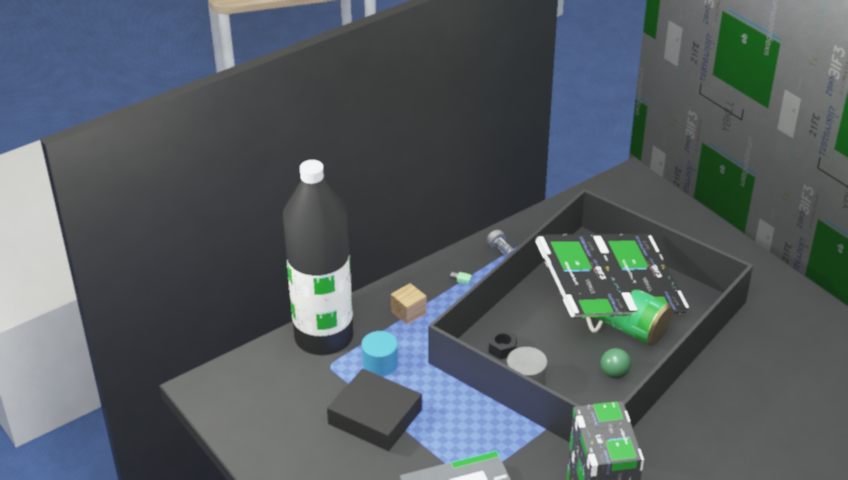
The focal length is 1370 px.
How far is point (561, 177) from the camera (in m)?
3.641
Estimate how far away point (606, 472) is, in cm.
164.2
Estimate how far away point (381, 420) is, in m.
1.854
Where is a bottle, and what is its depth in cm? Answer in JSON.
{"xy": [318, 264], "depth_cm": 188.5}
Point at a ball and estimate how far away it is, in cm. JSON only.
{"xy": [615, 363], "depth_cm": 192.6}
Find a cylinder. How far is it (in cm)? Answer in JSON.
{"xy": [380, 353], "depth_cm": 193.9}
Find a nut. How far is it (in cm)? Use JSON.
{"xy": [502, 339], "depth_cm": 200.5}
